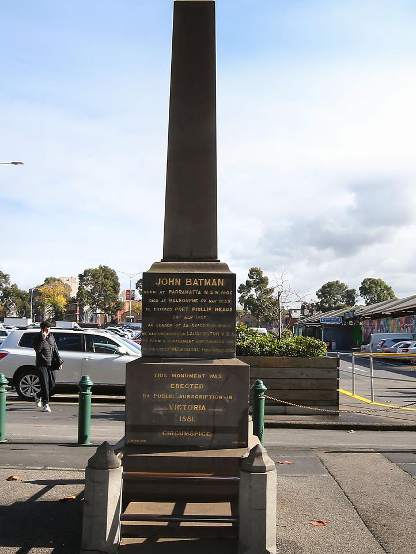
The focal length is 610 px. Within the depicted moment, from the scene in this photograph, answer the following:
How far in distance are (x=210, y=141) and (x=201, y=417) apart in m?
3.21

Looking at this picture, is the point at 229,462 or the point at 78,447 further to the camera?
the point at 78,447

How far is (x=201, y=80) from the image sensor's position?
7.23 m

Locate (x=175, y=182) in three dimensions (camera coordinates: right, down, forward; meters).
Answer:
(-0.38, -1.10, 7.04)

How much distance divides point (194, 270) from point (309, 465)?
12.3 feet

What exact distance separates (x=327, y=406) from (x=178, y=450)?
27.1 ft

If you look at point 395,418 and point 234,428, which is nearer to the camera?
point 234,428

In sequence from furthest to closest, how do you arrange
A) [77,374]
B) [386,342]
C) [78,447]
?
1. [386,342]
2. [77,374]
3. [78,447]

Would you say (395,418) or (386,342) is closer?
(395,418)

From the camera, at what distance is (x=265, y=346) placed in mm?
14231

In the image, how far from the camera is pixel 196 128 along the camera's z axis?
715 centimetres

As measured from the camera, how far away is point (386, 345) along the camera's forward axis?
42.5 metres

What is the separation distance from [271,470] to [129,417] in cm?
183

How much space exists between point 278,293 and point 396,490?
2609 cm

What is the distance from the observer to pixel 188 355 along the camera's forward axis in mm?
6361

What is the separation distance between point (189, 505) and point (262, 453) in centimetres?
118

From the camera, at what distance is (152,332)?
641 cm

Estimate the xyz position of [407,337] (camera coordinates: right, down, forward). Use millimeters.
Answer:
(14515, 4431, 44232)

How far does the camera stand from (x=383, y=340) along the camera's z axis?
4386 centimetres

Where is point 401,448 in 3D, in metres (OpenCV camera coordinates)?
(3.24, 2.87, 10.16)

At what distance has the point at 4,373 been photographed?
1507 centimetres

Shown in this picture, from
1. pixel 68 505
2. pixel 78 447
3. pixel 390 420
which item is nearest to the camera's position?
pixel 68 505

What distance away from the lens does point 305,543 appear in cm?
551
